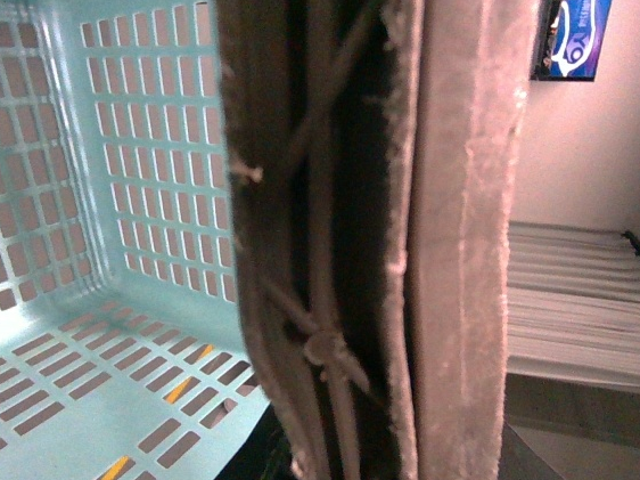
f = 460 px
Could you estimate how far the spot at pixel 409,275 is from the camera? 7.6 centimeters.
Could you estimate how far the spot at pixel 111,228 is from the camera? 34.5 centimeters.
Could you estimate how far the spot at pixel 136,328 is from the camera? 32.4 centimeters.
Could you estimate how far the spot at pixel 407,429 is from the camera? 7.3 centimeters.
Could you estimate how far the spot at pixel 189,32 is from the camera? 27.0 centimeters.
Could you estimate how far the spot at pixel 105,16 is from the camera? 28.5 centimeters.
